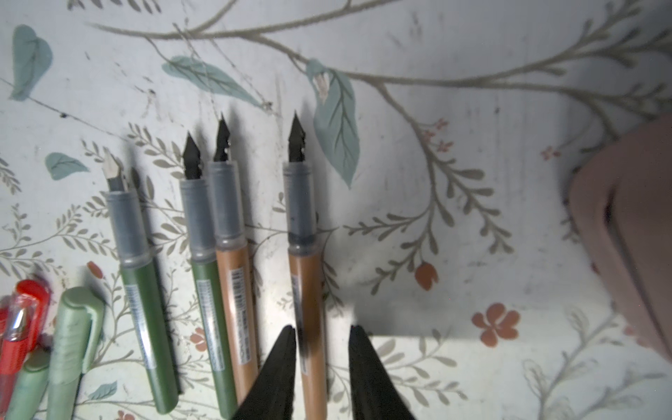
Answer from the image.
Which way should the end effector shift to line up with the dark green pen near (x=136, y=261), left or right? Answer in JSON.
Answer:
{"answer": "left"}
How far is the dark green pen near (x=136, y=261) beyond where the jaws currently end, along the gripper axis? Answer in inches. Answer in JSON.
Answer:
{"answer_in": 0.6}
